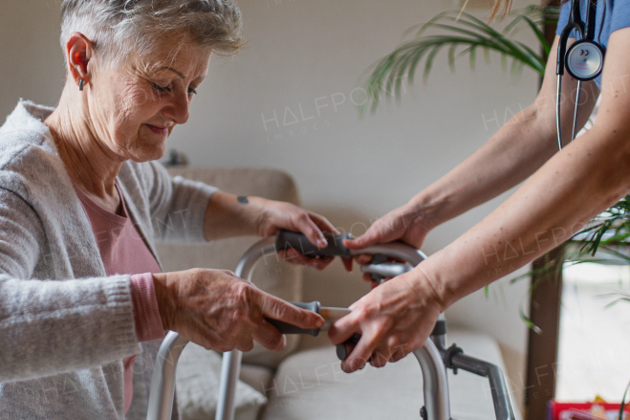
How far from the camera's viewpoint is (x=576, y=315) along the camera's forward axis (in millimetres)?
2746

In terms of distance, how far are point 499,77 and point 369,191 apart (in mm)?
558

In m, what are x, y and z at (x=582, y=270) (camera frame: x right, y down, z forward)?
(0.88, 0.20, 2.73)

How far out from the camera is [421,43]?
226 cm

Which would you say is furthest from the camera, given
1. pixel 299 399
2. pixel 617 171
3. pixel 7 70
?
pixel 7 70

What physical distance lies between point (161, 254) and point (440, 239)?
944mm

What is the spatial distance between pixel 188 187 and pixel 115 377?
0.52m

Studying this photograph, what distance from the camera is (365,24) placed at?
8.63 ft

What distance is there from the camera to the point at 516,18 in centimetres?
253

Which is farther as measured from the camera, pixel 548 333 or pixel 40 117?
pixel 548 333

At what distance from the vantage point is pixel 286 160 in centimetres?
270

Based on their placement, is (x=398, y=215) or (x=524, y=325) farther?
(x=524, y=325)

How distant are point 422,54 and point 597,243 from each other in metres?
1.02

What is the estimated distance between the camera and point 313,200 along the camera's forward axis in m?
2.71

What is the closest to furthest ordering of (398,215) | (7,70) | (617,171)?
1. (617,171)
2. (398,215)
3. (7,70)

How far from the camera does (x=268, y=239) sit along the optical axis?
1410 mm

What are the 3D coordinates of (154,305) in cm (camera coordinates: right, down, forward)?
(-18, 11, 88)

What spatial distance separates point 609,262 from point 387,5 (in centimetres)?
108

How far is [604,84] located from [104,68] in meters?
0.68

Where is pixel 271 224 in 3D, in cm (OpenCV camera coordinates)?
(-8, 3, 147)

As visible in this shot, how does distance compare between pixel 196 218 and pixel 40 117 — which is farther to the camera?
pixel 196 218

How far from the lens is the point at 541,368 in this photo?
2.78 m

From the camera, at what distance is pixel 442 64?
263 centimetres
